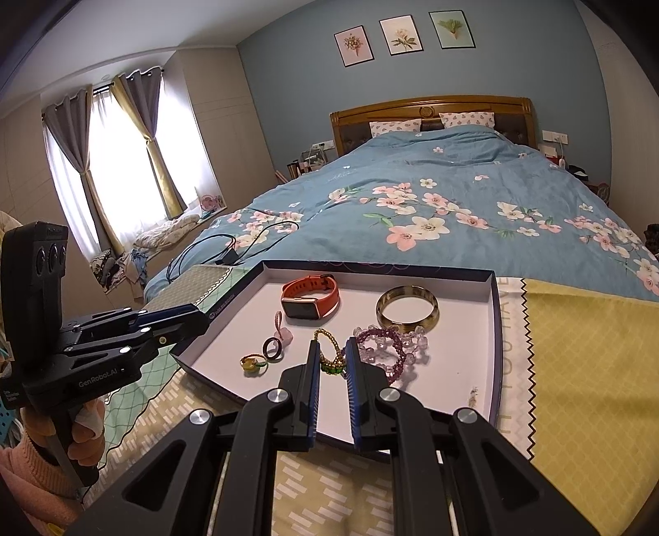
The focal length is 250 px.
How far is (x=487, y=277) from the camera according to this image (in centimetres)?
21.4

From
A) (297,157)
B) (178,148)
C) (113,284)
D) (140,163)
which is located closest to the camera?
(113,284)

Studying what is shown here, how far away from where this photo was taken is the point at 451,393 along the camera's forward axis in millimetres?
160

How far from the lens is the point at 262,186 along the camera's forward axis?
265.0 cm

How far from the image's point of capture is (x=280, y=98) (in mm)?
2135

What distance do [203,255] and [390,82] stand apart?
2043 millimetres

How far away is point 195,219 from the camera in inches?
82.06

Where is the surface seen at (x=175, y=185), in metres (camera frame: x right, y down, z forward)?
(-1.548, -0.997, 2.040)

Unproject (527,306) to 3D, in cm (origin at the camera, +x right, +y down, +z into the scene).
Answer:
(19.3, 2.0, 19.2)

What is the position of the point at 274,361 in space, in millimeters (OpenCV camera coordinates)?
(-53, 72, 231)

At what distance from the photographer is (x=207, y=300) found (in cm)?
36.0

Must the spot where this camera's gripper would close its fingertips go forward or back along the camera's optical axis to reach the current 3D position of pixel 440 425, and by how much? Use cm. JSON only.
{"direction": "back", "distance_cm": 6.5}

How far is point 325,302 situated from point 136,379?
0.620 ft

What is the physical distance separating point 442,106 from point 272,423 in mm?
2212

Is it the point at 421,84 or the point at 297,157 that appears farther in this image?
the point at 297,157

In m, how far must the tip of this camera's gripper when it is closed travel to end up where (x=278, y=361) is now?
0.12

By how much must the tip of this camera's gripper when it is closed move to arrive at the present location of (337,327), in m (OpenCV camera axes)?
(0.006, 0.004, 0.119)

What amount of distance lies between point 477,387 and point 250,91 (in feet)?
10.71

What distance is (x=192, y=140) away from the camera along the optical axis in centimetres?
194.7

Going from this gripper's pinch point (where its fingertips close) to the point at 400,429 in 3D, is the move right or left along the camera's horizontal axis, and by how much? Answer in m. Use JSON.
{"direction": "right", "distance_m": 0.018}

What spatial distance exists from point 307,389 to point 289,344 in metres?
0.17

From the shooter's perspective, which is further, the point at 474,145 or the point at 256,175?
the point at 256,175

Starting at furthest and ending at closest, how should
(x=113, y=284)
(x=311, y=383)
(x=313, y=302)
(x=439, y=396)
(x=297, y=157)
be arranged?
(x=297, y=157), (x=113, y=284), (x=313, y=302), (x=439, y=396), (x=311, y=383)

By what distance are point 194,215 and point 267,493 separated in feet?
8.31

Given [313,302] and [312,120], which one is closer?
[313,302]

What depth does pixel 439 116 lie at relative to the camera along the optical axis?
1.52 meters

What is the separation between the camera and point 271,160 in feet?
8.85
